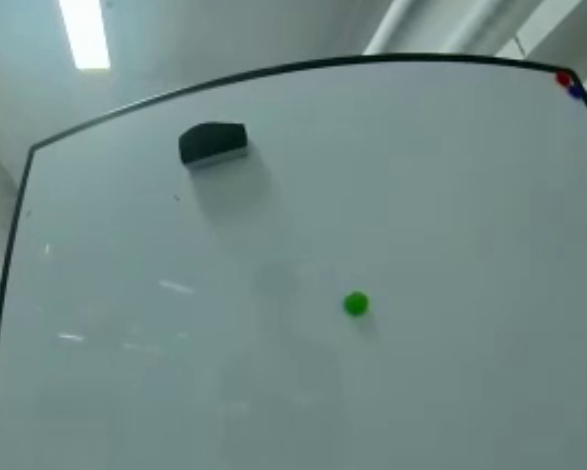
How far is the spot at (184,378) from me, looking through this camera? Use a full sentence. The z-distance from the camera to the spot at (184,378) is 43.0 cm.
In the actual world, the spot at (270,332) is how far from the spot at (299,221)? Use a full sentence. In the real scene, the spot at (270,332) and the spot at (299,221) are separated by 17.2 cm, point to point.
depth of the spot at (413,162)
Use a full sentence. The spot at (413,162) sits 56.2 cm from the camera.
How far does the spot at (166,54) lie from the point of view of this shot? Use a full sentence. The spot at (166,54) lies at roughly 234.3 cm from the camera.
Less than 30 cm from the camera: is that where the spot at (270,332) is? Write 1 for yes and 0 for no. 0
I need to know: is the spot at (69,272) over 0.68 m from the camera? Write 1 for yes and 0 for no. 0
